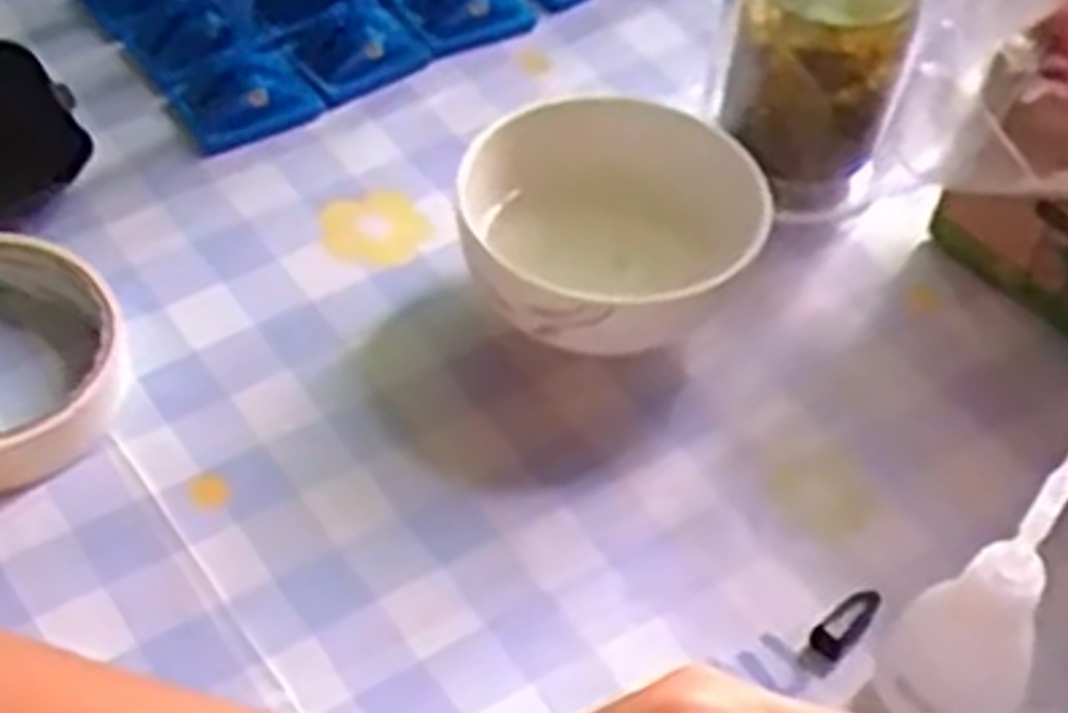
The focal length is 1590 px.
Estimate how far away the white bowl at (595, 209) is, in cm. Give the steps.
Opposite edges: (456, 223), (773, 223)
Real size ≈ 9.4 cm
Size in the image = 773 − 456 = 317 px
Depth = focal length × real size / size in the image = 1590 × 9.4 / 317 = 47.1 cm
